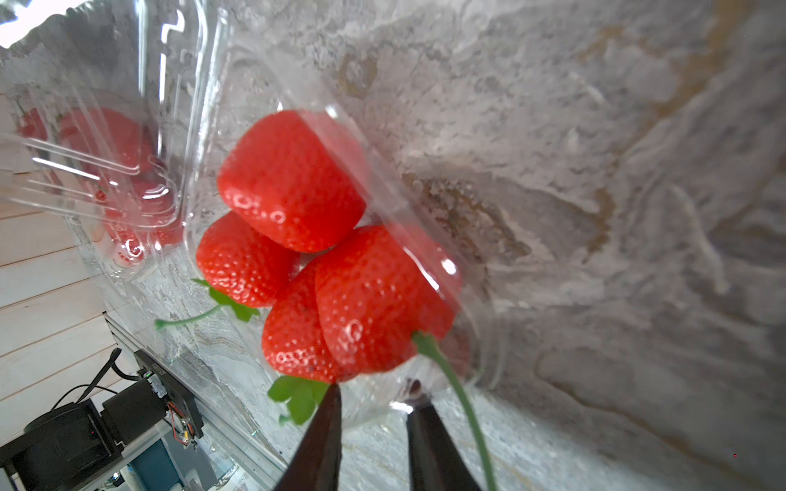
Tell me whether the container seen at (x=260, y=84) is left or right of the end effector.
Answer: left
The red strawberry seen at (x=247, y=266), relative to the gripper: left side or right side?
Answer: For the red strawberry seen at (x=247, y=266), it's left.
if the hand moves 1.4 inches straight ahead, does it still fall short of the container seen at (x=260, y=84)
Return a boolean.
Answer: True
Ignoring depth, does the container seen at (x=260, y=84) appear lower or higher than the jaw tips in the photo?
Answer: The container seen at (x=260, y=84) is higher in the photo.
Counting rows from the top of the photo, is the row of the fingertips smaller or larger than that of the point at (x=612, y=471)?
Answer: The row number is smaller for the fingertips.
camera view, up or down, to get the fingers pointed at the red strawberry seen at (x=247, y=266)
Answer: Go up.
